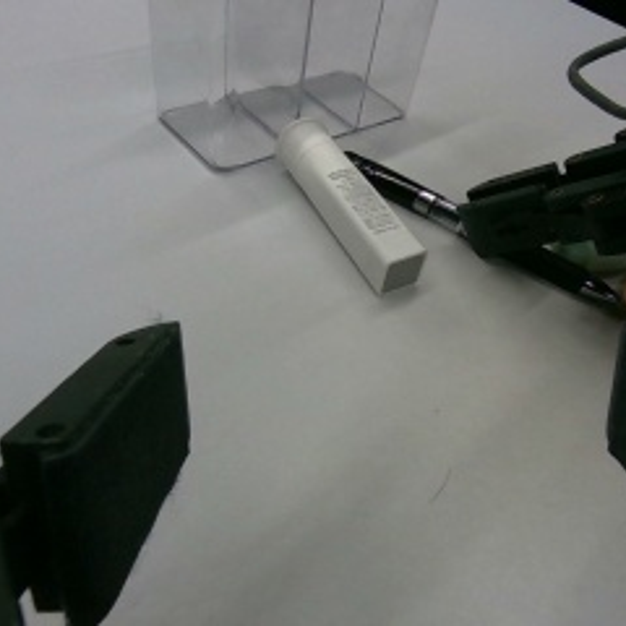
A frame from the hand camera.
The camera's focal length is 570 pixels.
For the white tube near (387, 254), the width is 23 millimeters.
